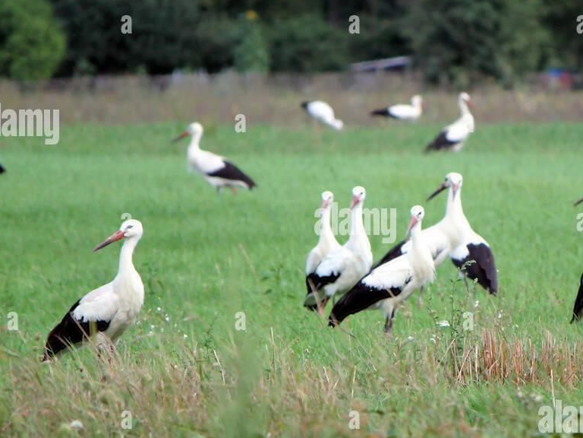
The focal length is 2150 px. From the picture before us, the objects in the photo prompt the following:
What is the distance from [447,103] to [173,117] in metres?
8.33

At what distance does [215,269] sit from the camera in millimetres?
20979

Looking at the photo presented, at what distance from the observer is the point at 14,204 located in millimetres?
29650

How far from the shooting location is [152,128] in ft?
163

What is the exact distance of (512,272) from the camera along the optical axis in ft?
66.4

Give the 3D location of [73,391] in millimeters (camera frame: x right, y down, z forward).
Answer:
(-1192, 939, 11791)

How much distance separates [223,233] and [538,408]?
14.3 metres

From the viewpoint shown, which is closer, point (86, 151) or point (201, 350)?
point (201, 350)

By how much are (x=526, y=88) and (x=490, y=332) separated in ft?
160

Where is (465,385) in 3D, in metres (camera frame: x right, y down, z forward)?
(1.04, 1.00, 12.85)

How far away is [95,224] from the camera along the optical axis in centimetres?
2676

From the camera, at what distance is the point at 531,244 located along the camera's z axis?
2321 centimetres

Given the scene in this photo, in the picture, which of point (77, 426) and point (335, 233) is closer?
point (77, 426)

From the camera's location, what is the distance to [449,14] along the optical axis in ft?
220

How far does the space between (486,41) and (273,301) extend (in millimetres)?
49057

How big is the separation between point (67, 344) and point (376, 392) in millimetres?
2821

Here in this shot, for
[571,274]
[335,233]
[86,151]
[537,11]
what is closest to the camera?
[571,274]

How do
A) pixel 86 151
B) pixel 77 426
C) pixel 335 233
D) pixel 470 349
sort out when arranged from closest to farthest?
pixel 77 426, pixel 470 349, pixel 335 233, pixel 86 151

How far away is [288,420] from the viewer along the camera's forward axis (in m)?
10.6

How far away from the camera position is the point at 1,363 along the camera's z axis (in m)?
13.7

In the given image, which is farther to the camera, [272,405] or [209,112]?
[209,112]

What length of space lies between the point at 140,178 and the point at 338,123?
613 inches

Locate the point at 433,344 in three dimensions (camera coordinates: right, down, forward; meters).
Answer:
(0.92, 0.81, 13.87)
